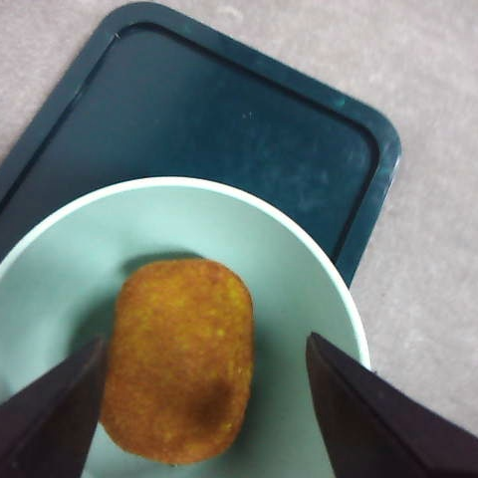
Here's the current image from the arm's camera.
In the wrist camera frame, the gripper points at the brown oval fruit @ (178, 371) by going down.
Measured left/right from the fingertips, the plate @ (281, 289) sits 2.6 cm to the right.
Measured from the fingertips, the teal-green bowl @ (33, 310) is 7.0 cm away.
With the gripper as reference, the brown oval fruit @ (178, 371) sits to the left.
